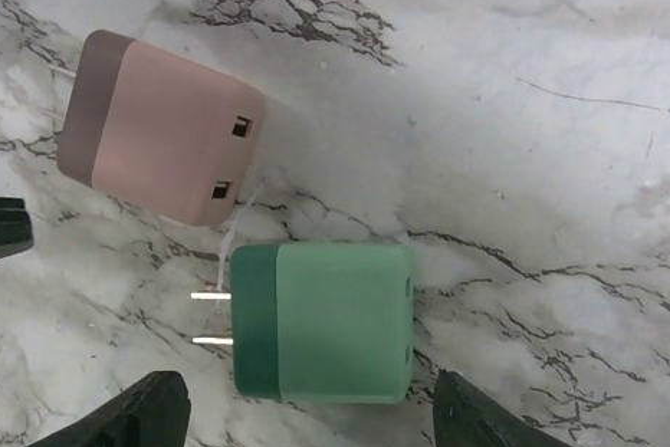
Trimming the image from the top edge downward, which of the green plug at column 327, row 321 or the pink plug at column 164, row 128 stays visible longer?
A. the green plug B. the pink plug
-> A. the green plug
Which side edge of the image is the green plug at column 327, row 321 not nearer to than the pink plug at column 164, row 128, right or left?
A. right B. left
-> B. left
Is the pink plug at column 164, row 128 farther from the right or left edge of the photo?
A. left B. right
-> B. right
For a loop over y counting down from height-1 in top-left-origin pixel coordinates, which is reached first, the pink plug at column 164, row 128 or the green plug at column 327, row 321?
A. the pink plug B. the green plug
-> B. the green plug
